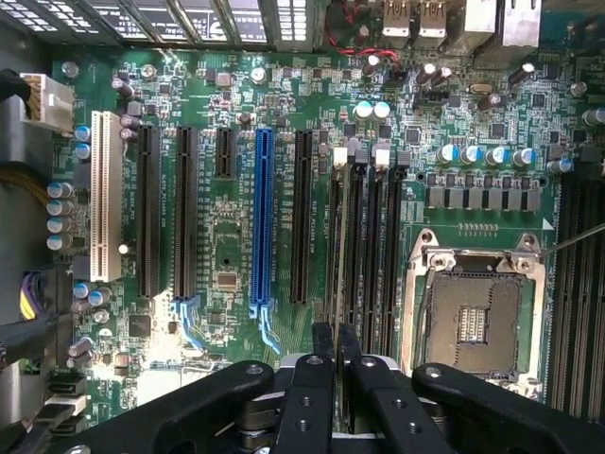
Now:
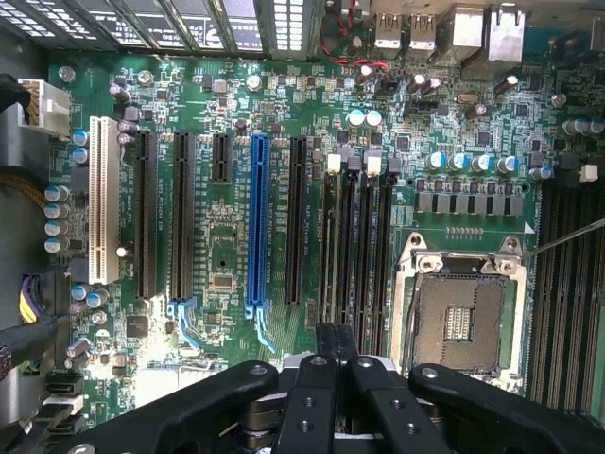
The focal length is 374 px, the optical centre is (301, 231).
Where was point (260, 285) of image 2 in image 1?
[265, 283]
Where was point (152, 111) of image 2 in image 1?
[155, 105]
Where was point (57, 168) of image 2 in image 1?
[60, 165]
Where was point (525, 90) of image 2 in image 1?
[541, 79]
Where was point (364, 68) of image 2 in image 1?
[371, 58]
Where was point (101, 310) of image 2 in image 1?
[104, 309]
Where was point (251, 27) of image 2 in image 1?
[256, 19]
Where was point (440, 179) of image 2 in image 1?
[453, 173]
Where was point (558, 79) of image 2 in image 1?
[577, 67]
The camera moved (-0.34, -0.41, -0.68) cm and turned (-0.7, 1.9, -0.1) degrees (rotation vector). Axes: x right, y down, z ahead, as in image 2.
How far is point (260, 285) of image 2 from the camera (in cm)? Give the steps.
Match in image 1: (265, 283)
Lens distortion: small
With the camera's turn undone = (265, 283) rotated by (0.7, -1.9, 0.1) degrees = (252, 278)
Disparity in x = 252 − 260 = -8 px, too small to triangulate
Depth by eye ≈ 19.9 cm
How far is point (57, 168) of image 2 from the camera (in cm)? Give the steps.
Match in image 1: (60, 165)
Lens distortion: small
With the camera's turn undone = (60, 165) rotated by (0.7, -1.9, 0.1) degrees = (42, 158)
Disparity in x = 42 − 57 = -15 px
Pixels from centre = 42 − 301 = -259 px
Depth = (focal length × move right − pixels from centre × move ahead) ÷ disparity = (374 × (-0.34) − (-259) × (-0.68)) ÷ (-15) = (-127.16 − 176.12) ÷ (-15) = -303.28 ÷ (-15) = 20.2 cm
